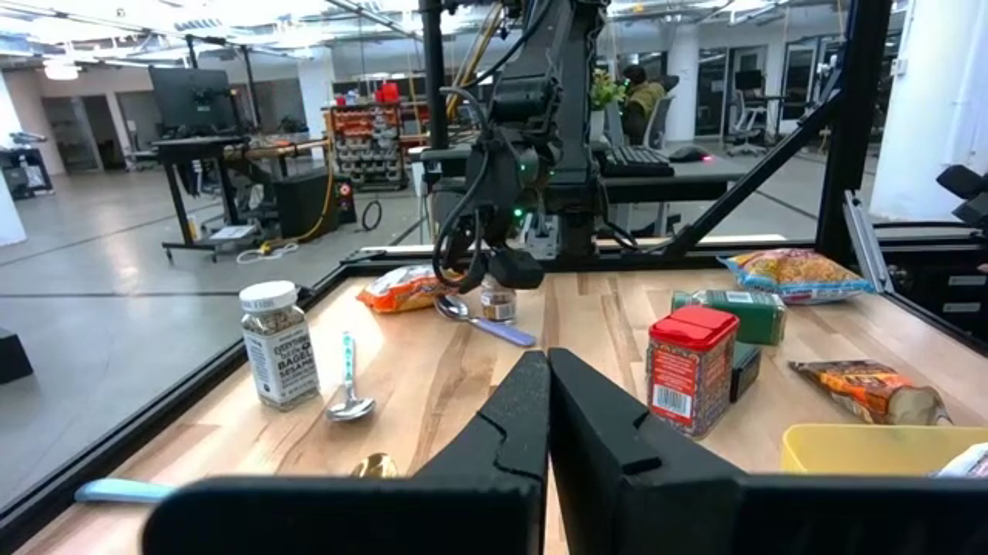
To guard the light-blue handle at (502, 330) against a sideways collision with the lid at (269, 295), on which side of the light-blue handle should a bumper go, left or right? left
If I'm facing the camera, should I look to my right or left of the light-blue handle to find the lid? right
